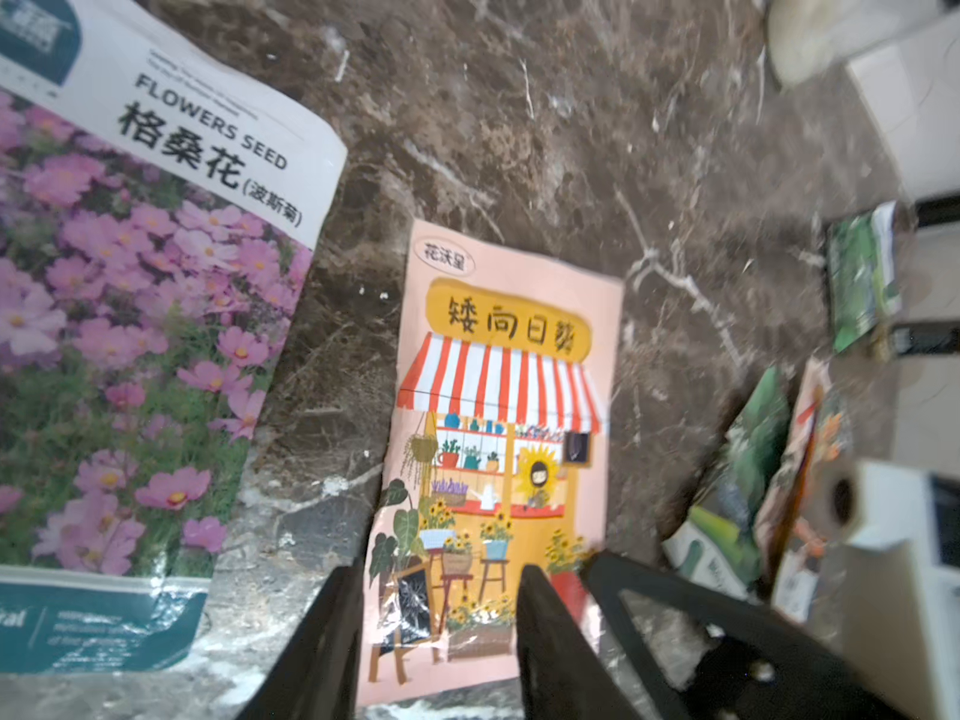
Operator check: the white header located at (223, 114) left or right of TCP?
Left.
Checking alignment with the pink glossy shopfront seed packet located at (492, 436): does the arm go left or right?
Right.
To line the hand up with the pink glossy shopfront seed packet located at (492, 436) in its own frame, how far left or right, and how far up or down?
Right 1.0 in and down 0.8 in.
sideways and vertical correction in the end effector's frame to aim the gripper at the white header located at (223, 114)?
Left 2.5 in and up 3.7 in.
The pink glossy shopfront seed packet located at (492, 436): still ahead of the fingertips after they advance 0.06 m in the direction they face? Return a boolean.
True
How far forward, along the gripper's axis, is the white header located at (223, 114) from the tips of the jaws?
3.1 in.
